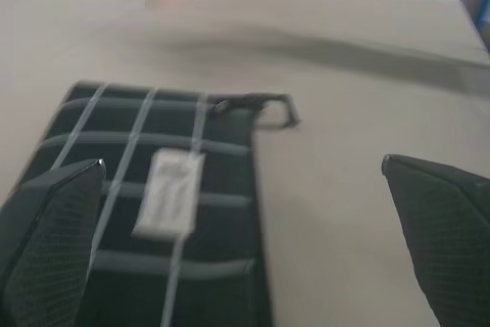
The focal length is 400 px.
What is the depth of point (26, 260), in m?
0.061
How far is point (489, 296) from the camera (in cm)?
6.5
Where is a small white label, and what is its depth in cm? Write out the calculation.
Pixel: (167, 209)
Edge pixels: (145, 190), (197, 198)
Size in pixels = √((197 − 145)² + (198 − 190)²) = 53 px
Real size ≈ 2.7 cm
Depth = focal length × real size / size in pixels = 400 × 2.7 / 53 = 20.4 cm
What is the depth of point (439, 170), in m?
0.081
